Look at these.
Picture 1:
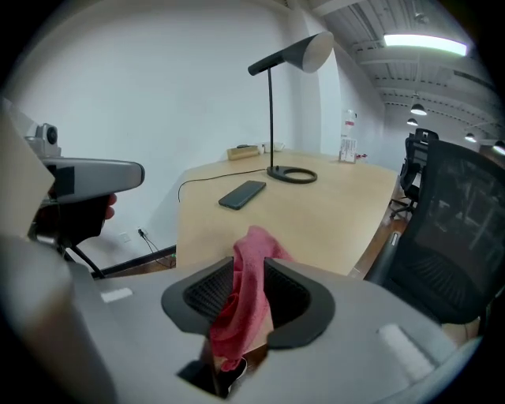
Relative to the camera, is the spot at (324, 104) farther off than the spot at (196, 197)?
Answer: Yep
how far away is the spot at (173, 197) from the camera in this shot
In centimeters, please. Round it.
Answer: 89 cm
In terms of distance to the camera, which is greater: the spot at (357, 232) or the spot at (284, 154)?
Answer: The spot at (284, 154)
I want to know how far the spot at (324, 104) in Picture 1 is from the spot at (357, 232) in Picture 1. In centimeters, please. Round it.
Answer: 141 cm
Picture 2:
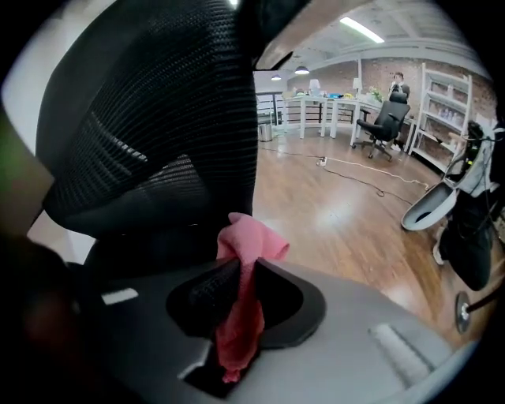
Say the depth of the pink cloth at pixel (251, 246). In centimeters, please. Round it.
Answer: 11 cm
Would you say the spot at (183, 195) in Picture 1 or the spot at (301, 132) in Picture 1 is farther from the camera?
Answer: The spot at (301, 132) in Picture 1
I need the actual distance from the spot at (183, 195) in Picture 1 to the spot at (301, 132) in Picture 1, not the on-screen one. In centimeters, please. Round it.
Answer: 141 cm
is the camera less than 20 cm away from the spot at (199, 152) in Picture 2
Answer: Yep
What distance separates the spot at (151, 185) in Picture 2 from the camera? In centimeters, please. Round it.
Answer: 11 cm
